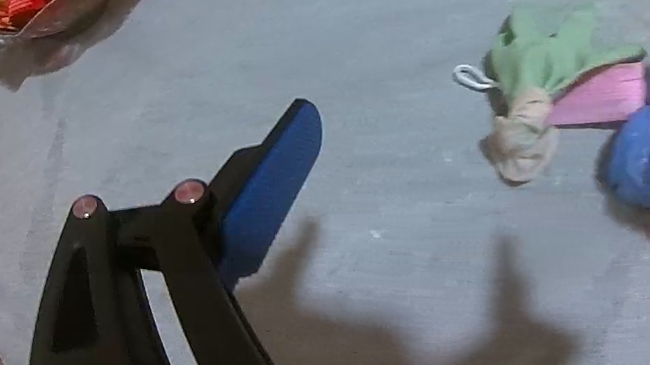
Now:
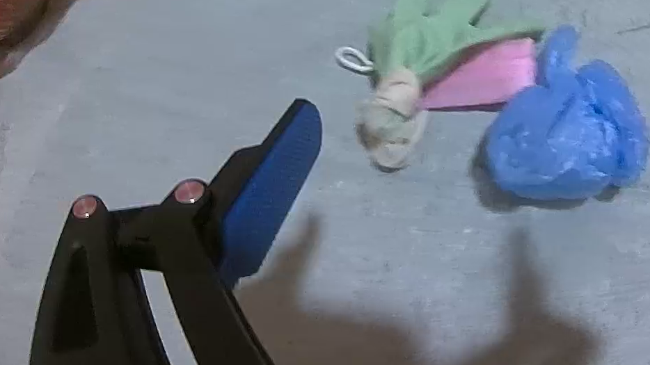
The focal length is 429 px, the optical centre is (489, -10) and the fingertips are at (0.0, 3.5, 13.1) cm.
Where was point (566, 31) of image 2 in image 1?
out of view
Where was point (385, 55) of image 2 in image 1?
[515, 74]
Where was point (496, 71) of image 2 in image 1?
[610, 92]
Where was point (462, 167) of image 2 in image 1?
[584, 181]
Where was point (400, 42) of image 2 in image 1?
[529, 62]
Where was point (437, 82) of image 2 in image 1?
[558, 100]
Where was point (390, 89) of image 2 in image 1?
[528, 107]
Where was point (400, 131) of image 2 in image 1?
[534, 147]
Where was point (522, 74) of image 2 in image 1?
[634, 96]
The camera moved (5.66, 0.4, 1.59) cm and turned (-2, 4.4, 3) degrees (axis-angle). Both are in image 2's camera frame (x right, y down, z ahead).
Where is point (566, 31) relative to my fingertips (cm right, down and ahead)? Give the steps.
Same point in image 1: out of view, so can't triangulate
Depth by eye ≈ 25.4 cm
Right of the camera = (x - centre x) · depth / focal length = (566 - 489) · 25.4 / 429 = 4.6 cm
Down from the camera = (y - centre y) · depth / focal length = (31 - (-10)) · 25.4 / 429 = 2.4 cm
From the fingertips = (right, down, depth) - fingertips = (4.6, 2.4, 25.4) - (0.0, 3.5, 13.1) = (4.6, -1.1, 12.3) cm
Between the fingers? no
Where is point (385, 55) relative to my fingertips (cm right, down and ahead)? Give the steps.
Same point in image 1: (515, 74)
Lens distortion: small
Corrected for the turn = (515, 74) rotated by (2, -4.4, -3) degrees = (486, 58)
Disparity in x = 486 - 385 = 101 px
Pixels from centre = 486 - 489 = -3 px
Depth = (focal length · move right - pixels from centre · move ahead) / disparity = (429 · 5.66 - (-3) · 1.59) / 101 = (2428.14 - (-4.77)) / 101 = 2432.91 / 101 = 24.1 cm
Right of the camera ≈ -6.0 cm
Down from the camera ≈ 3.8 cm
From the fingertips = (right, down, depth) - fingertips = (-6.0, 3.8, 24.1) - (0.0, 3.5, 13.1) = (-6.0, 0.3, 11.0) cm
Between the fingers? no
